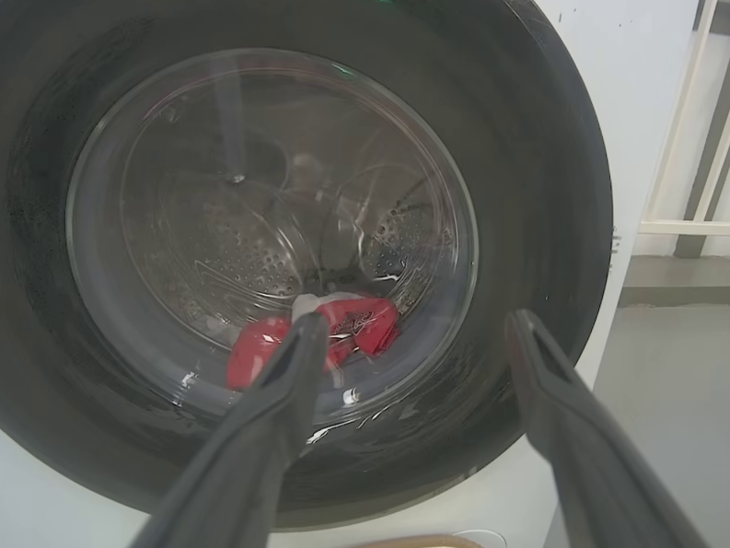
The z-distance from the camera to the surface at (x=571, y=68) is 258 millimeters.
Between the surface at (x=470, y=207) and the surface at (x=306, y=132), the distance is 149 millimeters.
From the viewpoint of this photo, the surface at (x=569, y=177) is 288 millimeters away.
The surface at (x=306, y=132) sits 374 millimeters from the camera.
